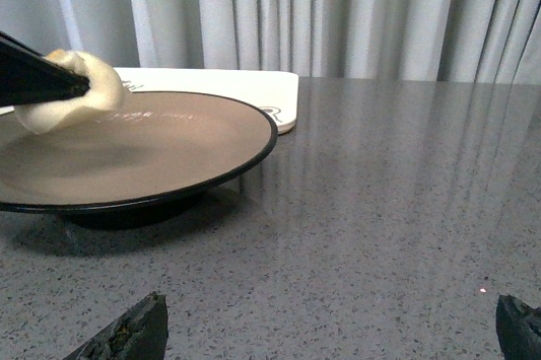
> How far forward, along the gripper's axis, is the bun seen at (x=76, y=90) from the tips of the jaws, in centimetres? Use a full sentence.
Ignoring sideways offset, the bun seen at (x=76, y=90) is ahead of the fingertips along the tool axis by 17.3cm.
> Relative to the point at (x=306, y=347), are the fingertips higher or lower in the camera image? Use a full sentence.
In the camera image, the fingertips appear higher than the point at (x=306, y=347).
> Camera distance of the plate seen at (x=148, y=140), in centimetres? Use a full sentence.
In this image, the depth of the plate seen at (x=148, y=140) is roughly 35.3cm.
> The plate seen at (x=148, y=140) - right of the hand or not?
no
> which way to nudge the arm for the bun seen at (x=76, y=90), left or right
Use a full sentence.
Relative to my fingers, the bun seen at (x=76, y=90) is on my left.
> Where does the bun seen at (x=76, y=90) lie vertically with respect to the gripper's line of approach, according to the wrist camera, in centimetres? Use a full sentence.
In the eye-in-hand camera, the up/down gap between the gripper's aim and the bun seen at (x=76, y=90) is 1.4cm up.
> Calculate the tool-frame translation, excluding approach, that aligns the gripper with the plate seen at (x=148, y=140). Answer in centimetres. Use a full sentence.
To line the gripper up with the plate seen at (x=148, y=140) in its own frame, it should move 13.2cm left and 5.0cm down.
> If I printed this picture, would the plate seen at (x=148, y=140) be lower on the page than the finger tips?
No.
